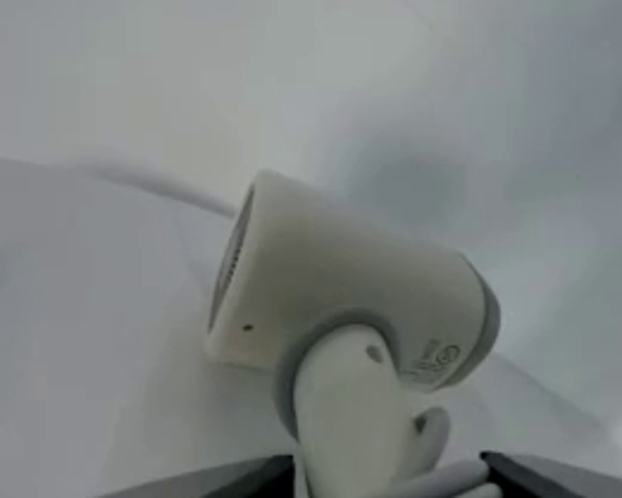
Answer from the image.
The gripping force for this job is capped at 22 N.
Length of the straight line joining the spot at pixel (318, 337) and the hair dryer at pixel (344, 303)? The distance is about 1.4 cm.
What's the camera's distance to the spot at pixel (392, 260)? Roughly 12.2 cm from the viewpoint.
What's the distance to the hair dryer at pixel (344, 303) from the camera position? 12.0 cm or so.
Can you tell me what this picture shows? A white, hair-dryer-like device with a rounded body and a handle is seen up close against a pale, whitish background, with dark gripper parts along the bottom edge.
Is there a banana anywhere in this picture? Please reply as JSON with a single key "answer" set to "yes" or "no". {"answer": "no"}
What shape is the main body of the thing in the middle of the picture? It is roughly a cylinder with a flat open-looking end.
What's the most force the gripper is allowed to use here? 22 N
